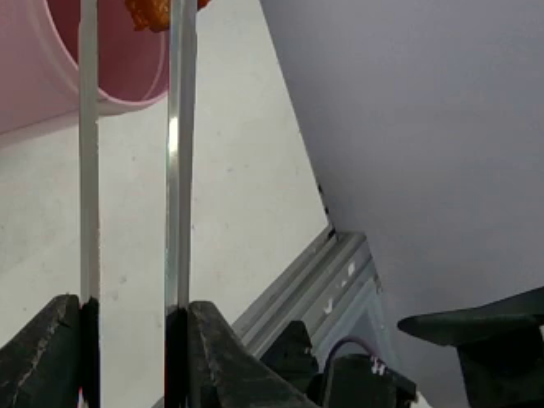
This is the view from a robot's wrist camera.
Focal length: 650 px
Q: Report the depth value at the spot at 239,260. (in cm) A rough figure will do.
A: 64
Q: How far is the spot at 71,191 from where the picture was taken in cm? A rough figure will do.
A: 47
Q: Work out how far the spot at 398,190 is from the camera's viewpoint. (in cm) A rough figure will do.
A: 81
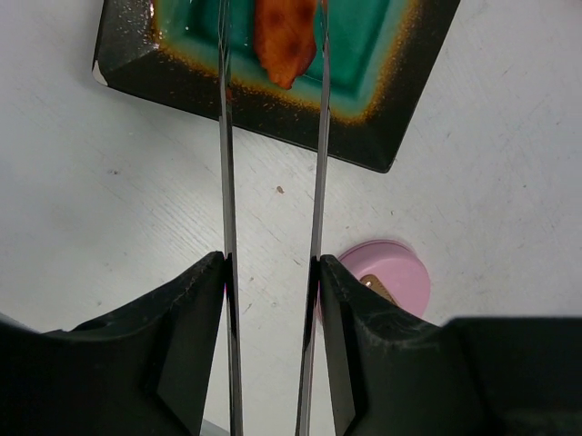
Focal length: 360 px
Q: Report the depth value at the spot at 219,267. (in cm) A rough figure will do.
A: 14
Q: How far is the spot at 73,315 from where the picture was taken in cm? A rough figure will do.
A: 27
Q: Work out how far the spot at 166,136 is from the camera's viewpoint. (in cm) A rough figure will do.
A: 24
